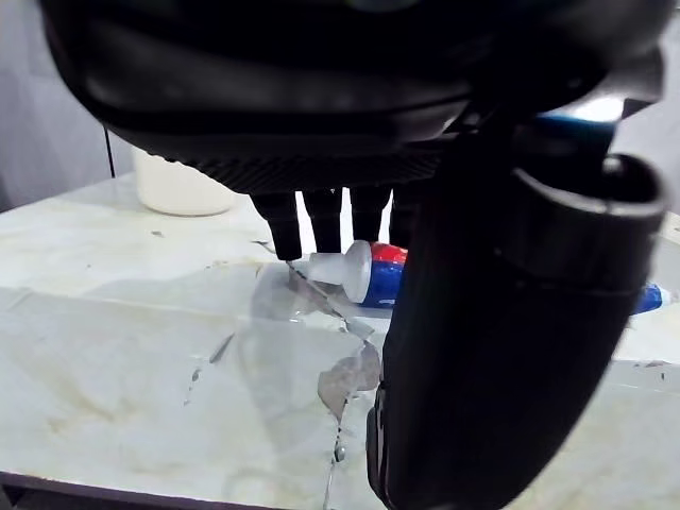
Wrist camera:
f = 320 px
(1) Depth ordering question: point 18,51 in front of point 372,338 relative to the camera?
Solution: No
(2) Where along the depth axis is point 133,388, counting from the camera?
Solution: 7.1 inches
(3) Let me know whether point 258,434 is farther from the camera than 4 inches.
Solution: Yes
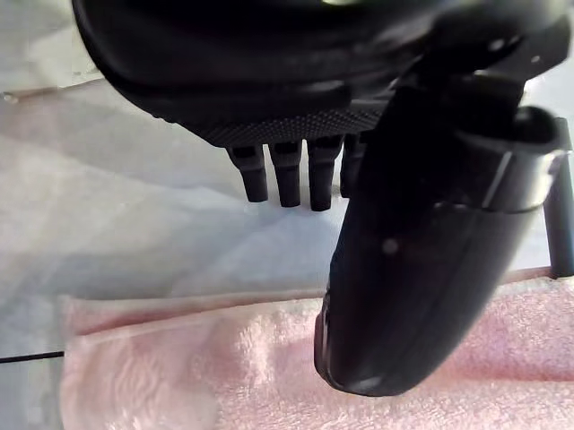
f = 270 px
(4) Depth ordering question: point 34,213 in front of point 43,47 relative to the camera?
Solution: No
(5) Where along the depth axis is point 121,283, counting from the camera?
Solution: 8.6 inches
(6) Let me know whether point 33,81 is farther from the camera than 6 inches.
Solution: Yes
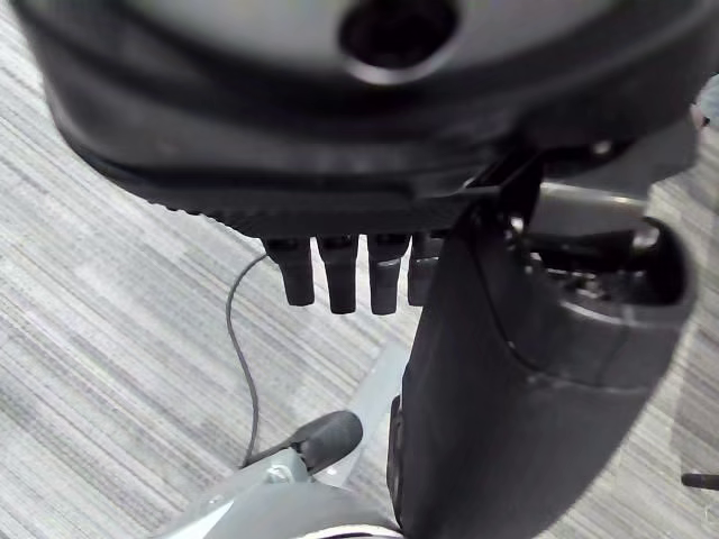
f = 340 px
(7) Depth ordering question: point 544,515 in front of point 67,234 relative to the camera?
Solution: Yes
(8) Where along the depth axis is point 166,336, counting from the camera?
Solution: 20.7 inches
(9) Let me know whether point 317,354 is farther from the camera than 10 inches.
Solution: Yes
